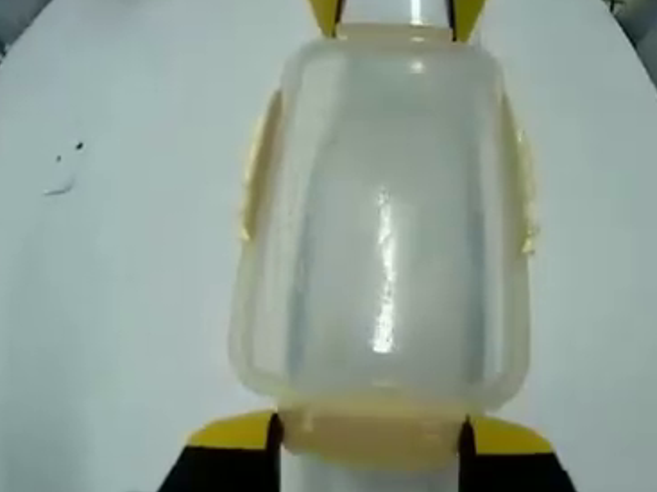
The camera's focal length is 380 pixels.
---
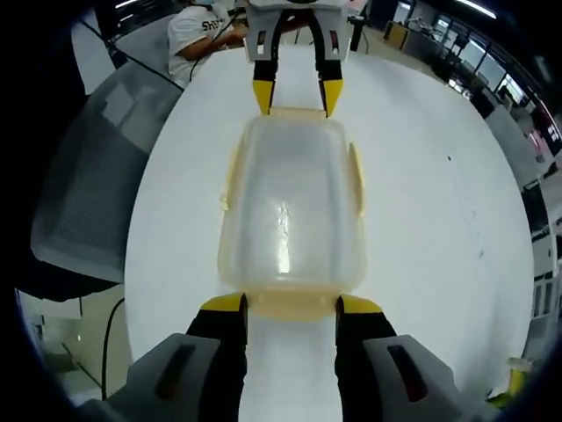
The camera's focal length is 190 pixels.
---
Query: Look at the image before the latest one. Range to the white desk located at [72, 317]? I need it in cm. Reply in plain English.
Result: The distance from the camera to the white desk located at [72, 317] comes out to 26.0cm.
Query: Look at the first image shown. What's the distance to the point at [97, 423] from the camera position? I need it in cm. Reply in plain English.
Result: In camera coordinates, the point at [97, 423] has a depth of 22.3cm.
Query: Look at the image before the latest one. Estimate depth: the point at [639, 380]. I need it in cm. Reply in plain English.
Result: The distance between the lens and the point at [639, 380] is 16.5cm.
